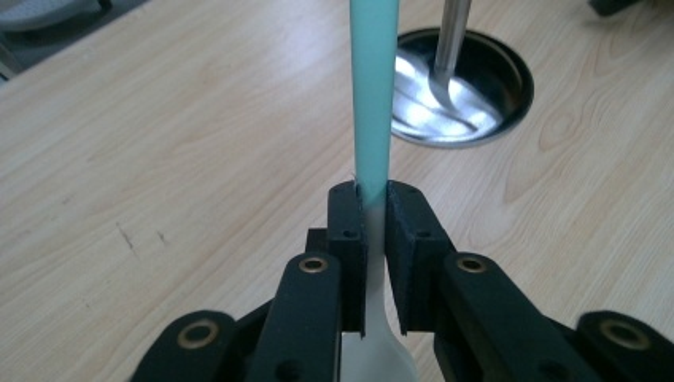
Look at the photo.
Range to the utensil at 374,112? 86 millimeters
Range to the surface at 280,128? 296 millimeters
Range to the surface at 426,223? 83 millimeters
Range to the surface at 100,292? 238 millimeters
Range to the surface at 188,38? 377 millimeters
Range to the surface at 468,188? 248 millimeters
